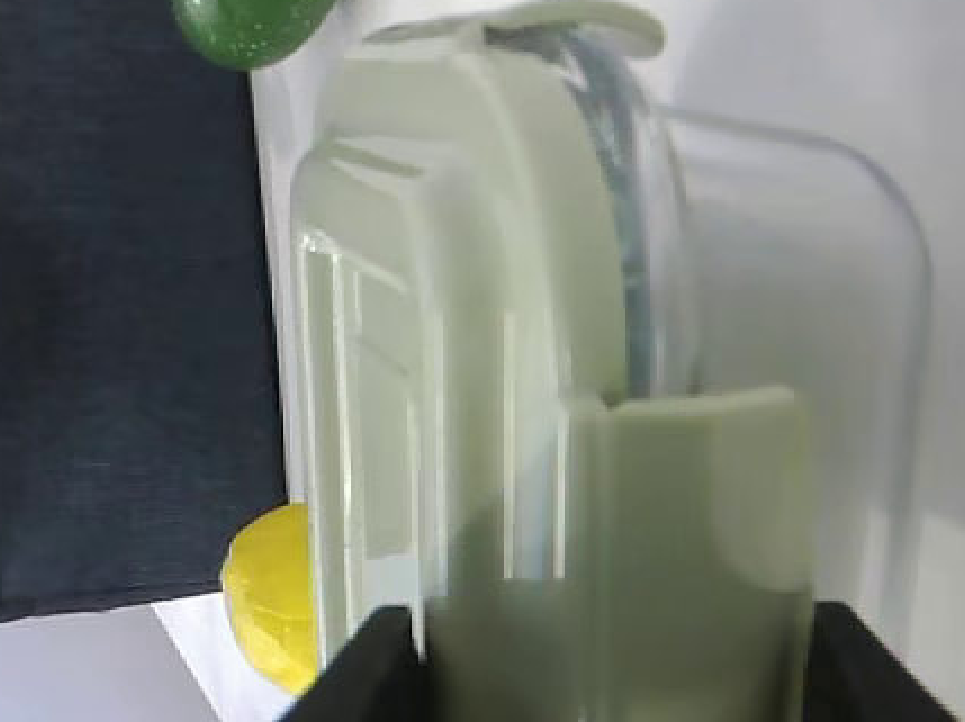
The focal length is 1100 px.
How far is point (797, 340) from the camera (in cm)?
16.3
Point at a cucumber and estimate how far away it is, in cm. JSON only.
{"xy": [246, 3], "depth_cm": 27.0}
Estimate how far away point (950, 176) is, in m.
0.135
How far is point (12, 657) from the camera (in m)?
1.233
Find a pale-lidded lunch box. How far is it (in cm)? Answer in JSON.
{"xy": [610, 329], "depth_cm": 9.3}
